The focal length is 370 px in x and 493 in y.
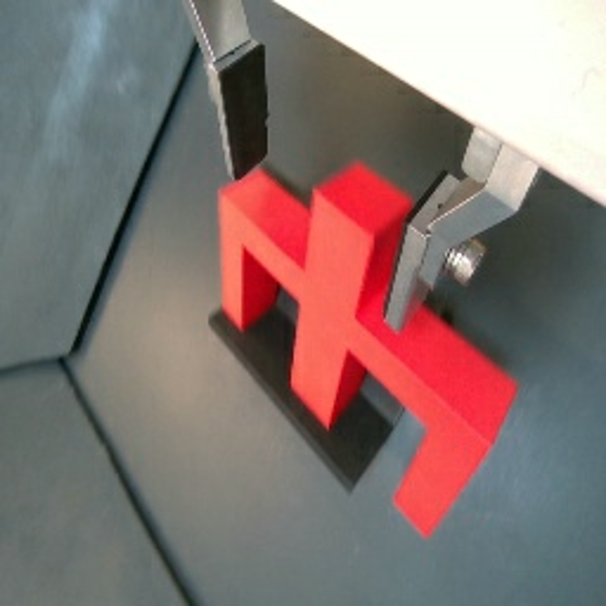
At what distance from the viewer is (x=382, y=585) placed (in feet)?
0.709

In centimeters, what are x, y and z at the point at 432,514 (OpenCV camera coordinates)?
(6.3, 7.4, 17.0)

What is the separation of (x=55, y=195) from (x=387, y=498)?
0.324 meters

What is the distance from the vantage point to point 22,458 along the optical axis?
12.37 inches

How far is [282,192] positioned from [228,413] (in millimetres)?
135

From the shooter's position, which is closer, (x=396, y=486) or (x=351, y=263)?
(x=351, y=263)

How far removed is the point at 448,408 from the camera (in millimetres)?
141

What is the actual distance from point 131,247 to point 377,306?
257 mm

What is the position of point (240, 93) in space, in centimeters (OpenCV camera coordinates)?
(-2.2, -6.2, 14.5)

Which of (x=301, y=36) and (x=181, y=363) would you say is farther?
(x=181, y=363)

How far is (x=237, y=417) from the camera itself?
27.1 centimetres

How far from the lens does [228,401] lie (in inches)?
10.86

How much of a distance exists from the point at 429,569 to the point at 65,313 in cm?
34.1

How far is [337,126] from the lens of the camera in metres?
0.252

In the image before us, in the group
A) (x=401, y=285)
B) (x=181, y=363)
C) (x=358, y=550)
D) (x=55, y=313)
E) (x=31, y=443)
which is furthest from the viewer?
(x=55, y=313)

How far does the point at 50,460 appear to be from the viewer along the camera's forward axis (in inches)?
12.42

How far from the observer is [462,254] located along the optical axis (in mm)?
111

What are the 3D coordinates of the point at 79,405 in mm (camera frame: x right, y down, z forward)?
(-204, 73, 345)

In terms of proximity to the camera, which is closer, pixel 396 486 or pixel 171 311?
pixel 396 486

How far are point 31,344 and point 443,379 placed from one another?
1.209 ft

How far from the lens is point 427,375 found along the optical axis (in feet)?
0.485

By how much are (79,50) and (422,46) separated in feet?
1.060

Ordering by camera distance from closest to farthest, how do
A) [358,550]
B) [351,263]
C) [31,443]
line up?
[351,263] → [358,550] → [31,443]
